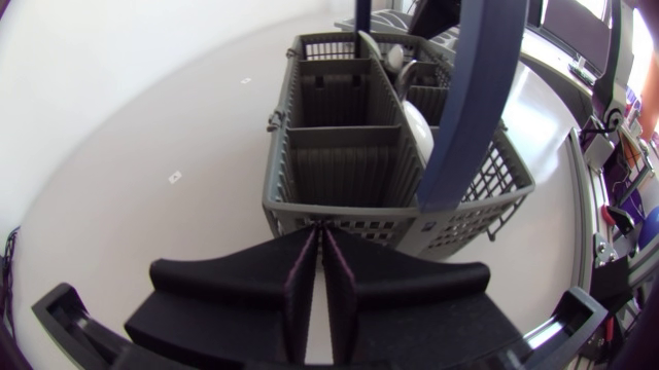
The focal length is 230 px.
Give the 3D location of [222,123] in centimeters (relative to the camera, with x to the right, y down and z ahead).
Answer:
(-14.5, -6.6, 32.5)

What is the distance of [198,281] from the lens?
0.120ft

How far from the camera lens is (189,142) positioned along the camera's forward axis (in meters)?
0.304

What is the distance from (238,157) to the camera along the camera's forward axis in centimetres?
27.8

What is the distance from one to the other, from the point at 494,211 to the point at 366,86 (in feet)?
0.554

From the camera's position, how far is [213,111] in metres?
0.350

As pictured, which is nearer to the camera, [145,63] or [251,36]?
[145,63]

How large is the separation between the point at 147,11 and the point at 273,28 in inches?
15.97

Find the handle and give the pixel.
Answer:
(469, 103)

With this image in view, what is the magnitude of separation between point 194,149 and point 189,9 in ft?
1.480

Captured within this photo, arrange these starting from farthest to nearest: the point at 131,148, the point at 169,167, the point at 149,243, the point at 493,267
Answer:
the point at 131,148, the point at 169,167, the point at 149,243, the point at 493,267

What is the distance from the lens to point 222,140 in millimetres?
301

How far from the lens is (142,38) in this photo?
381mm

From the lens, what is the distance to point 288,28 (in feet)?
2.065

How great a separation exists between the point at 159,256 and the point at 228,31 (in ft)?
2.086

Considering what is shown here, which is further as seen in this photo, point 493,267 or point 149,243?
point 149,243

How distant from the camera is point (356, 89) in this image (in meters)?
0.229

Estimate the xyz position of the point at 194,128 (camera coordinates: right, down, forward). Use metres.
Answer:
(-0.196, -0.060, 0.323)
